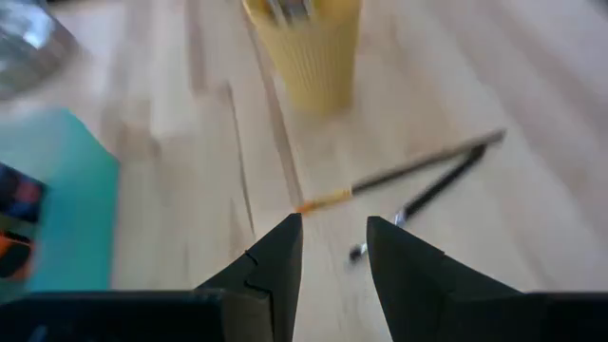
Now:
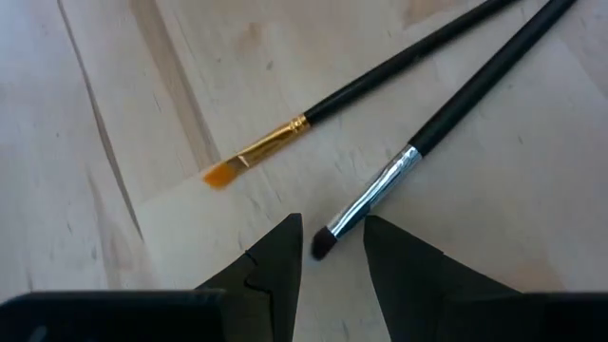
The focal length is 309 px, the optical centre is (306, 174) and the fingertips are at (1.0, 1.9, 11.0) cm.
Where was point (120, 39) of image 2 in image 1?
[263, 138]
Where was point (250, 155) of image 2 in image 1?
[320, 201]
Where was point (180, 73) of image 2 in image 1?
[291, 157]
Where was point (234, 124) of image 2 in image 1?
[314, 186]
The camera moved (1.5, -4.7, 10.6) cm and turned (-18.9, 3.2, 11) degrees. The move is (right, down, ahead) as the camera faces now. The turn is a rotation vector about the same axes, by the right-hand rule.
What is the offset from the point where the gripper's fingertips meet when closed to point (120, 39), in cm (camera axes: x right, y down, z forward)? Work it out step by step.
Match in image 1: (263, 138)
Lens distortion: small
Corrected for the turn = (263, 138) rotated by (18.9, -3.2, -11) degrees = (223, 38)
Parallax in x = 223 - 120 = 103 px
Pixels from centre = 223 - 306 = -83 px
Depth = (focal length · move right - pixels from centre · move ahead) / parallax = (309 · 1.5 - (-83) · 10.6) / 103 = (463.5 - (-879.8)) / 103 = 1343.3 / 103 = 13.0 cm
Right of the camera ≈ -8.0 cm
Down from the camera ≈ -5.7 cm
Offset = (right, down, depth) - fingertips = (-8.0, -5.7, 13.0) - (1.0, 1.9, 11.0) = (-9.0, -7.6, 2.0) cm
Is that point where the fingertips would close? no
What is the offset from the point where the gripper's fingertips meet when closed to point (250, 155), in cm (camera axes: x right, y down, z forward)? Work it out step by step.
Match in image 1: (320, 201)
Lens distortion: small
Corrected for the turn = (320, 201) rotated by (18.9, -3.2, -11) degrees = (298, 97)
Parallax in y = 97 - 155 = -58 px
Pixels from centre = 97 - 174 = -77 px
Depth = (focal length · move down - pixels from centre · move ahead) / parallax = (309 · (-4.7) - (-77) · 10.6) / (-58) = (-1452.3 - (-816.2)) / (-58) = -636.1 / (-58) = 11.0 cm
Right of the camera = (x - centre x) · depth / focal length = (250 - 306) · 11.0 / 309 = -2.0 cm
Down from the camera = (y - centre y) · depth / focal length = (155 - 174) · 11.0 / 309 = -0.7 cm
Offset = (right, down, depth) - fingertips = (-2.0, -0.7, 11.0) - (1.0, 1.9, 11.0) = (-3.0, -2.6, 0.0) cm
Is that point where the fingertips would close? no
